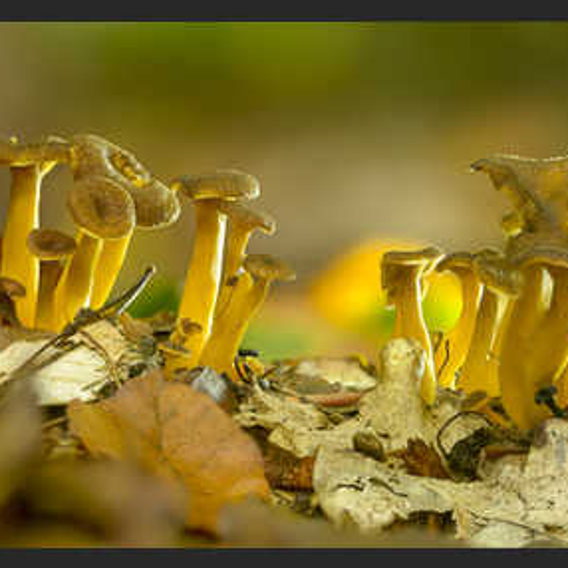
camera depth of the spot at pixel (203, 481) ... 11 inches
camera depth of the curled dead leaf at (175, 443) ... 11 inches
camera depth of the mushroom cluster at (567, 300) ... 13 inches
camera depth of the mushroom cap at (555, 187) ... 14 inches
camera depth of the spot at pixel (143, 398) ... 11 inches
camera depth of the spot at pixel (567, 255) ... 13 inches
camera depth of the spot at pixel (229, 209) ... 15 inches
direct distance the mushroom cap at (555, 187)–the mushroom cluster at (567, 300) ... 1 inch
